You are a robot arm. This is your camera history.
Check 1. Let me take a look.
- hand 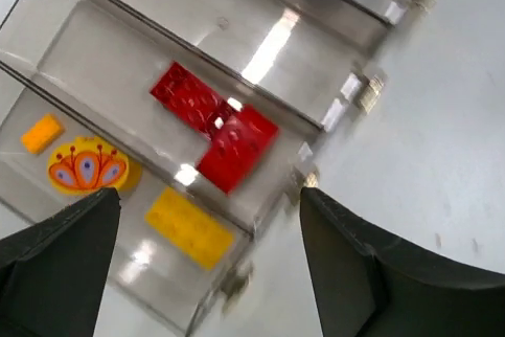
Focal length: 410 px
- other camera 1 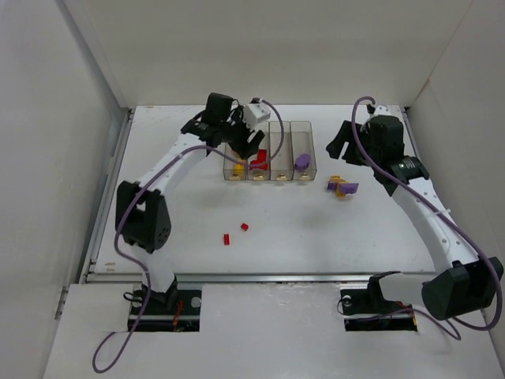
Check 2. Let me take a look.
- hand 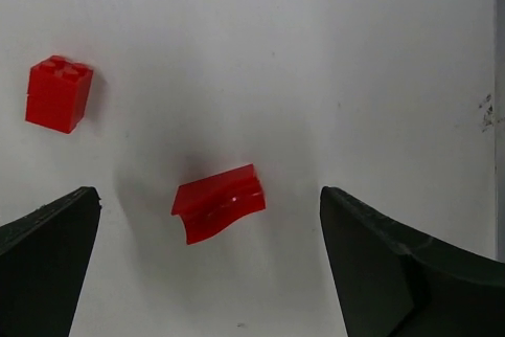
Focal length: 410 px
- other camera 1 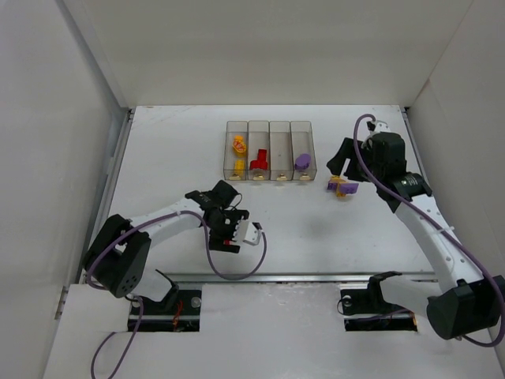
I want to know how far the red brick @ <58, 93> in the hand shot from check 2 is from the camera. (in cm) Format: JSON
{"result_cm": 13.5}
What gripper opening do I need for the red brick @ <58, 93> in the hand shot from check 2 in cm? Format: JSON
{"result_cm": 2.0}
